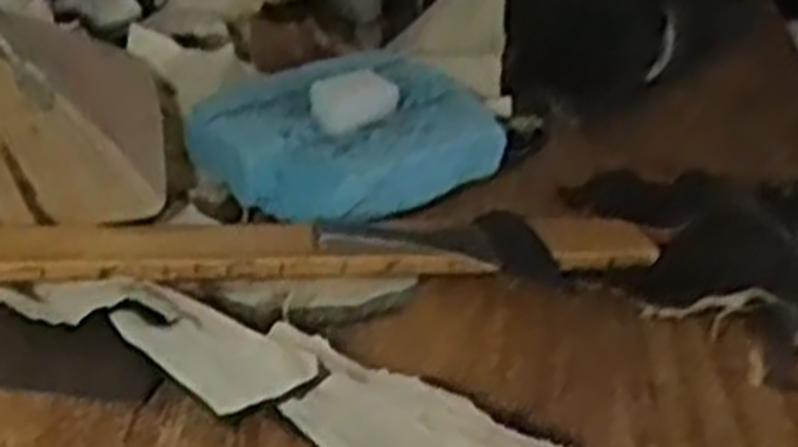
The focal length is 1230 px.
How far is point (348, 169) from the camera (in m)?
0.75
